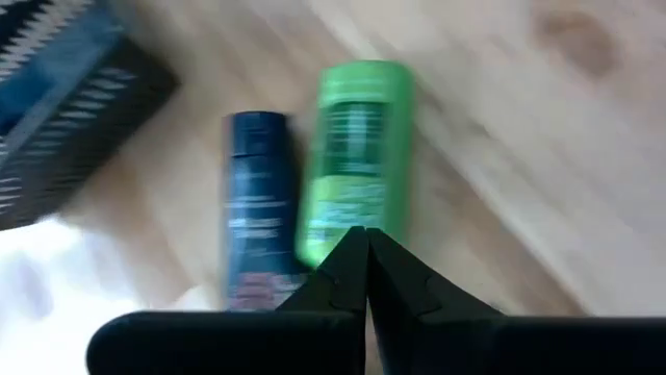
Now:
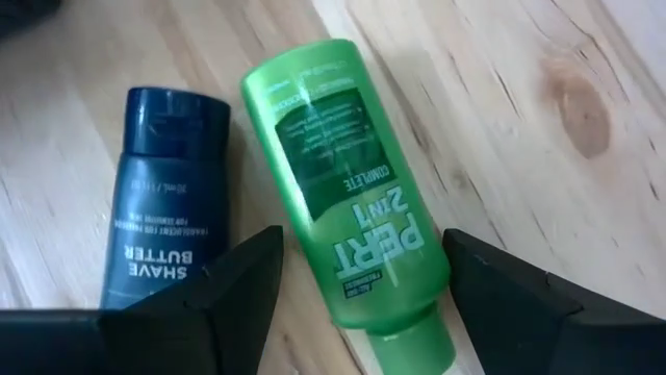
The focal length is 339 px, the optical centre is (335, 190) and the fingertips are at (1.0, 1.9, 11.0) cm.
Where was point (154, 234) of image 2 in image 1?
[255, 208]
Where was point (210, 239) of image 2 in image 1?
[289, 207]
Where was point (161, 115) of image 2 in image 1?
[247, 128]
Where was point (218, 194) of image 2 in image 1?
[290, 176]
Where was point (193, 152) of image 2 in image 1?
[269, 150]
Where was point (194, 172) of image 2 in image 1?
[272, 163]
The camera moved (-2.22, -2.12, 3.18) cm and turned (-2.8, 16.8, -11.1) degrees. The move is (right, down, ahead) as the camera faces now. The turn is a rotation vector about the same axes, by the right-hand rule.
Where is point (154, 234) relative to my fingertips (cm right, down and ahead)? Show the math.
Same point in image 1: (255, 208)
Lens distortion: small
With the camera's turn undone = (255, 208) rotated by (2.8, -16.8, 11.1) degrees = (139, 164)
Disparity in y = 164 - 234 = -70 px
Pixels from centre = 164 - 190 = -26 px
Depth = (focal length * move down - pixels from centre * move ahead) / disparity = (339 * (-2.12) - (-26) * 3.18) / (-70) = (-718.68 - (-82.68)) / (-70) = -636 / (-70) = 9.1 cm
Right of the camera = (x - centre x) * depth / focal length = (154 - 335) * 9.1 / 339 = -4.9 cm
Down from the camera = (y - centre y) * depth / focal length = (234 - 190) * 9.1 / 339 = 1.2 cm
From the fingertips = (right, down, depth) - fingertips = (-4.9, 1.2, 9.1) - (1.0, 1.9, 11.0) = (-5.9, -0.7, -1.9) cm
Between the fingers? no
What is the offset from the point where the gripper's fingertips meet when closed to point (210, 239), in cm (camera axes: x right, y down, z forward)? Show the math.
Same point in image 1: (289, 207)
Lens distortion: small
With the camera's turn undone = (289, 207) rotated by (2.8, -16.8, 11.1) degrees = (180, 171)
Disparity in y = 171 - 239 = -68 px
Pixels from centre = 171 - 190 = -19 px
Depth = (focal length * move down - pixels from centre * move ahead) / disparity = (339 * (-2.12) - (-19) * 3.18) / (-68) = (-718.68 - (-60.42)) / (-68) = -658.26 / (-68) = 9.7 cm
Right of the camera = (x - centre x) * depth / focal length = (210 - 335) * 9.7 / 339 = -3.6 cm
Down from the camera = (y - centre y) * depth / focal length = (239 - 190) * 9.7 / 339 = 1.4 cm
From the fingertips = (right, down, depth) - fingertips = (-3.6, 1.4, 9.7) - (1.0, 1.9, 11.0) = (-4.6, -0.5, -1.3) cm
Between the fingers? maybe
